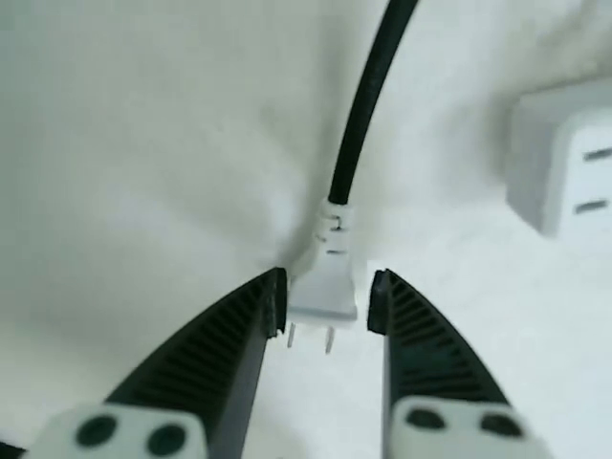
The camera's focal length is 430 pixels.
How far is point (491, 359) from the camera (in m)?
0.154
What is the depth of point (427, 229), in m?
0.127
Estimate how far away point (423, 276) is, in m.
0.135
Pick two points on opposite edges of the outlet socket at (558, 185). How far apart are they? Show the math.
Actual size ~ 3.6 cm
Edge pixels: (558, 87), (558, 240)
Size in the image = 240 - 87 = 153 px
